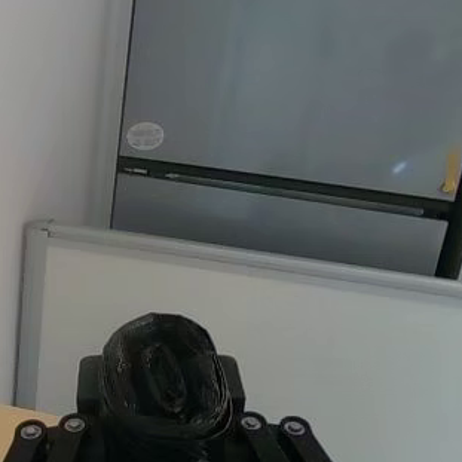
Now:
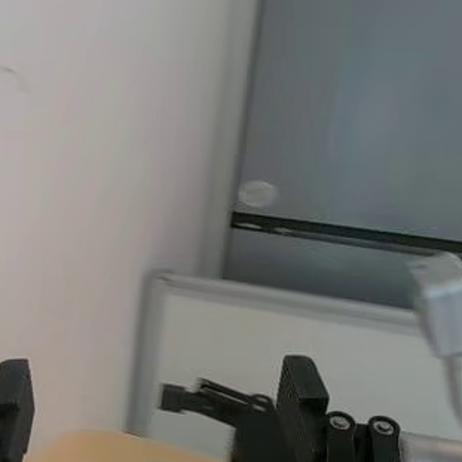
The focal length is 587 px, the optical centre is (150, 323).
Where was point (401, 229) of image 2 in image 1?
[290, 174]
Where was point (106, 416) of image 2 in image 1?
out of view
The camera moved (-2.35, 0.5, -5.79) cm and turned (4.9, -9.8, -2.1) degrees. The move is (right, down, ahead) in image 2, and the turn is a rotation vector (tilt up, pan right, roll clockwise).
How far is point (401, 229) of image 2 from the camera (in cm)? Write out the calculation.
Same point in image 1: (290, 174)
Lens distortion: small
With the camera's turn undone = (290, 174) rotated by (-4.9, 9.8, 2.1) degrees = (403, 227)
Disparity in x = 403 - 401 = 2 px, too small to triangulate
Estimated depth ≈ 120.7 cm
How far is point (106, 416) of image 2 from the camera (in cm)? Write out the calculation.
Same point in image 1: out of view, so can't triangulate
Estimated depth ≈ 95.2 cm
